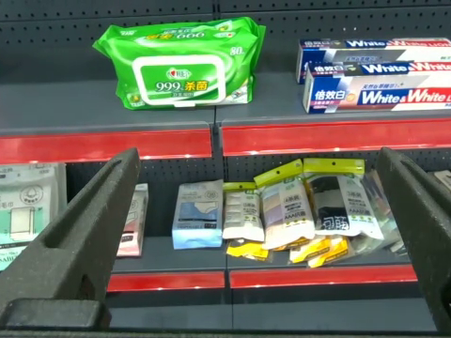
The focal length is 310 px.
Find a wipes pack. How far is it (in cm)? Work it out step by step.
Position in the image: (179, 64)
Endpoints: (114, 68), (257, 59)
Size in the image = √((257 − 114)² + (68 − 59)²) = 143 px
True size ≈ 18.5 cm
Distance from the camera = focal length × true size ÷ size in the image = 310 × 18.5 ÷ 143 = 40.1 cm
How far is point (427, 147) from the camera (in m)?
0.434
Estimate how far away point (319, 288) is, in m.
1.007
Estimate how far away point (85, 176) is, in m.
0.867
